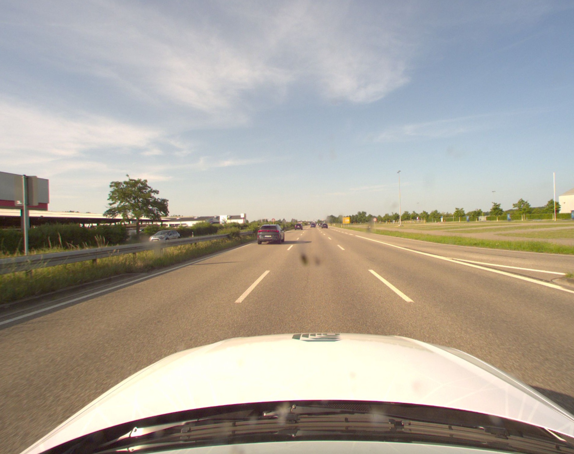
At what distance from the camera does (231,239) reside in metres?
22.5

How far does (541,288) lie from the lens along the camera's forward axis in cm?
607

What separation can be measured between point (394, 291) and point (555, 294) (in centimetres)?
324

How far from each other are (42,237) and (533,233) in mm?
59100

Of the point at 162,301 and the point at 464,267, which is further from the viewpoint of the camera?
the point at 464,267

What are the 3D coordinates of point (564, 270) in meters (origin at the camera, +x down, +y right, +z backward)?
(1.29, 8.25, -7.98)

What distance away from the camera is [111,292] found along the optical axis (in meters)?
7.07

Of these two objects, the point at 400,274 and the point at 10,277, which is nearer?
the point at 10,277

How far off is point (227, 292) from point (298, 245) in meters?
14.5

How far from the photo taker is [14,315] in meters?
5.54

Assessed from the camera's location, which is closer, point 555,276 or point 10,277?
point 10,277

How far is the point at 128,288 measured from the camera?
7397 millimetres

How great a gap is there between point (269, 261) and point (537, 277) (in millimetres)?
8992

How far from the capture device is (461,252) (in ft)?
47.2

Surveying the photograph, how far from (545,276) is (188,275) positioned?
10.2 meters

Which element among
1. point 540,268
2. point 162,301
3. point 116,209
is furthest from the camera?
point 116,209

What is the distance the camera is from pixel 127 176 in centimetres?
4985

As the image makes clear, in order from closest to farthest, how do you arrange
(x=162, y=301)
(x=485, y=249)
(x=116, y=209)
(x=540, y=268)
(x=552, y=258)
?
(x=162, y=301) → (x=540, y=268) → (x=552, y=258) → (x=485, y=249) → (x=116, y=209)

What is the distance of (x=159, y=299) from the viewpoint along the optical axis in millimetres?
6345

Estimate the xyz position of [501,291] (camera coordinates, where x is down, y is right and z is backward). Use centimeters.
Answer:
(138, 464, -593)

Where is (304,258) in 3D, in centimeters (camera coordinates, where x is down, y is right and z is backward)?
(140, 84, -1334)

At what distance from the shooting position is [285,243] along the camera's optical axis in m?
24.5

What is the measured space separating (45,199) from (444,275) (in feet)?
175
